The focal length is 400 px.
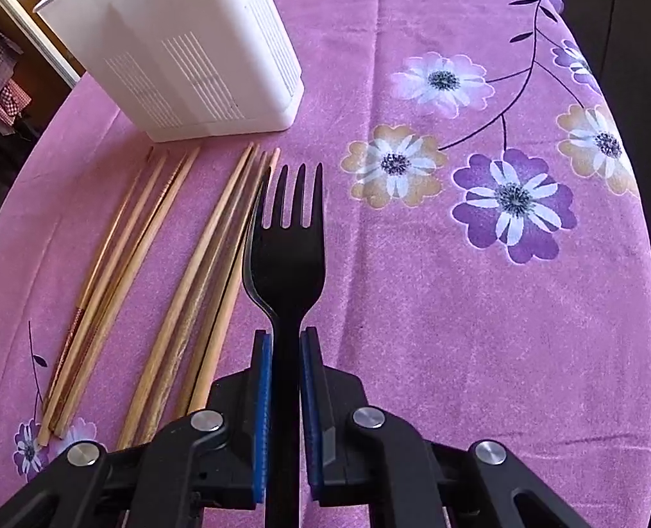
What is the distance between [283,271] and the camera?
0.429ft

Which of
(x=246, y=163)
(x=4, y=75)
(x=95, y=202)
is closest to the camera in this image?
(x=246, y=163)

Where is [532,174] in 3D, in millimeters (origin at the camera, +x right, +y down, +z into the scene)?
(121, -50, 203)

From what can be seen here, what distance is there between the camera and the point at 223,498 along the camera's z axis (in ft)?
0.22

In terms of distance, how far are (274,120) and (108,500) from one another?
0.24 meters

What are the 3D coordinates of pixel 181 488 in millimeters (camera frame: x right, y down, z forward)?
(-25, 42, 61)

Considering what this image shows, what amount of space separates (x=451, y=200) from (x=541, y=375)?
4.10 inches

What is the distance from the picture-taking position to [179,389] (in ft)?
0.65

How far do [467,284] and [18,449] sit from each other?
1.054 ft

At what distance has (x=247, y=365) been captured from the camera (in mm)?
197

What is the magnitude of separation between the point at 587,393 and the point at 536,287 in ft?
0.19

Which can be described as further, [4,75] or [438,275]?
[4,75]

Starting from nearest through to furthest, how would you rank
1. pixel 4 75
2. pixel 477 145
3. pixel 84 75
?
pixel 477 145
pixel 84 75
pixel 4 75

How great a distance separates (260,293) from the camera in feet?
0.42

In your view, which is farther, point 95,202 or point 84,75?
point 84,75

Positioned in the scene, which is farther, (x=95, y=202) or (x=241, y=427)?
(x=95, y=202)

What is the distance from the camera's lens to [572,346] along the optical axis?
0.16 metres

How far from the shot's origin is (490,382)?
16.4cm

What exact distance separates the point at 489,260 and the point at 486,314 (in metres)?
0.03

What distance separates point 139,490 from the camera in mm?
58

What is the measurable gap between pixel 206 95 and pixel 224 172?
0.185 feet

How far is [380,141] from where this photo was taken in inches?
9.46

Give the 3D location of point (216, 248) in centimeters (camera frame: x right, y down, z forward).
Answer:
(-6.6, -0.9, 23.3)
